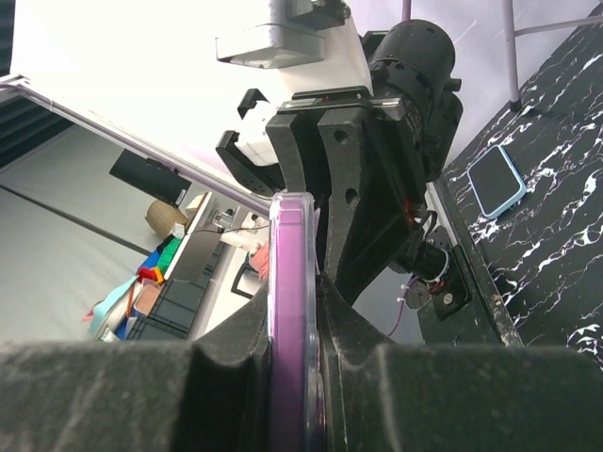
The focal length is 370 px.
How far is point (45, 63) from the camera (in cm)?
81.5
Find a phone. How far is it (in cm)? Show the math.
Location: (497, 184)
Edge pixels: (475, 193), (516, 169)
Size in pixels = sqrt((516 - 475)^2 + (193 - 169)^2) = 48 px
Real size: about 7.7 cm
Depth = focal length * real size / size in pixels = 370 * 7.7 / 48 = 59.4 cm
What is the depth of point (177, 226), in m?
3.045
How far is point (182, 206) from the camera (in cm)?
310.3
